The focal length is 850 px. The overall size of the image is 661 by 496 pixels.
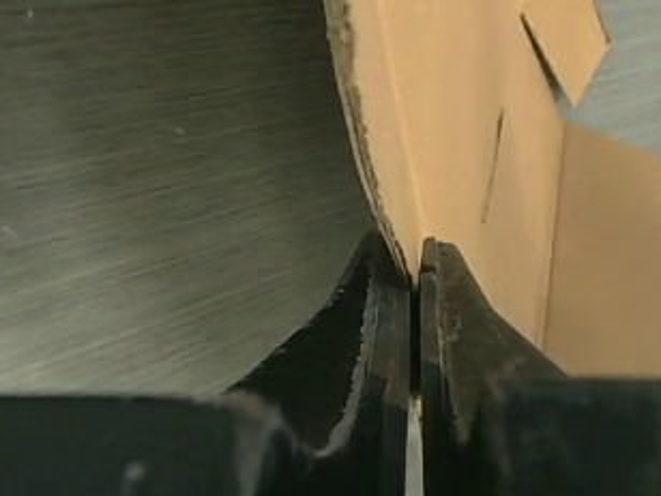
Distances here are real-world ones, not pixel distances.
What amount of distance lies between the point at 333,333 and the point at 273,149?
0.183 meters

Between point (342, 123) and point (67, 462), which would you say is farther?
point (342, 123)

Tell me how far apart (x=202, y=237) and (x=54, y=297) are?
4.8 centimetres

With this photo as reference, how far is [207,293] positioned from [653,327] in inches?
7.17

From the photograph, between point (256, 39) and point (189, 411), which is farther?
point (256, 39)

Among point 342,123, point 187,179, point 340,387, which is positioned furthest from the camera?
point 342,123

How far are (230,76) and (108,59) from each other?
4.1 centimetres

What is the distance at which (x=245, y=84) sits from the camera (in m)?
0.266

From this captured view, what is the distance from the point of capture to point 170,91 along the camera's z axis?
9.78 inches

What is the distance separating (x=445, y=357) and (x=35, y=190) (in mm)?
162

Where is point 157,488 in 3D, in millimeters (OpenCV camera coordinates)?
(-6, 9, 34)

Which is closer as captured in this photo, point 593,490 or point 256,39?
point 593,490

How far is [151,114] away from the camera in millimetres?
245

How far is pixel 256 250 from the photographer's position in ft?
0.912

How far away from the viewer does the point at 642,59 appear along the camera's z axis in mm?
447

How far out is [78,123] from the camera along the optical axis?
0.231 m

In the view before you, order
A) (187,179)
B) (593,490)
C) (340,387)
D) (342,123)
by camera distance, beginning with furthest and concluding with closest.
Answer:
(342,123) > (187,179) > (340,387) > (593,490)

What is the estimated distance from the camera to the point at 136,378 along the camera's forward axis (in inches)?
10.02

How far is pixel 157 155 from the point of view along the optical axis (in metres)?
0.248

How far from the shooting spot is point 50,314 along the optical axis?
0.766 feet

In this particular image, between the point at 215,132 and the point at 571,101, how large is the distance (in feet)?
0.629

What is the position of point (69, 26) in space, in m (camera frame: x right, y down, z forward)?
(-0.068, -0.058, 0.225)

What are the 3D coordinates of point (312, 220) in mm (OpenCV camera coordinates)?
(-6, -10, 293)
